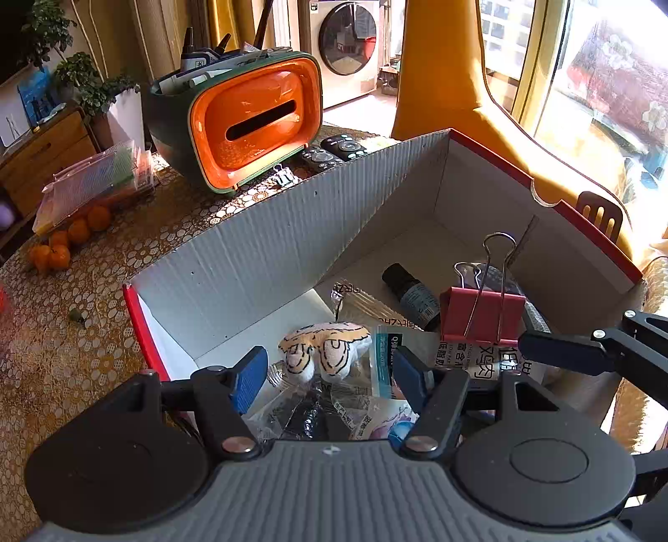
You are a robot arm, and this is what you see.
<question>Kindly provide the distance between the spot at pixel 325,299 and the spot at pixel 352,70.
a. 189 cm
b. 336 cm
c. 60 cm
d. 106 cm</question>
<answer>a</answer>
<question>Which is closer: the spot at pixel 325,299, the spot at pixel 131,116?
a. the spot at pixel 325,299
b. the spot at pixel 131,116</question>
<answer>a</answer>
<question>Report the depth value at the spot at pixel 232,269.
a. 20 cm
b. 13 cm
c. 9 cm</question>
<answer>a</answer>
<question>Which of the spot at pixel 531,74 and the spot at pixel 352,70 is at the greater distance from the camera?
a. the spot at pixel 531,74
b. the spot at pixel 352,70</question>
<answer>b</answer>
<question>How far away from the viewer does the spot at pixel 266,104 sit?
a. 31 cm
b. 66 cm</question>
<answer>a</answer>
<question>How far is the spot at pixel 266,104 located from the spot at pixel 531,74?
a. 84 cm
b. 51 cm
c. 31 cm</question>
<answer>a</answer>
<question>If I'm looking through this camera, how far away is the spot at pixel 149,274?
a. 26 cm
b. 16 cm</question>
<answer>b</answer>
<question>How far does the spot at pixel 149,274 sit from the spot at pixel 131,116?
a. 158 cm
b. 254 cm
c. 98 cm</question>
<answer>a</answer>
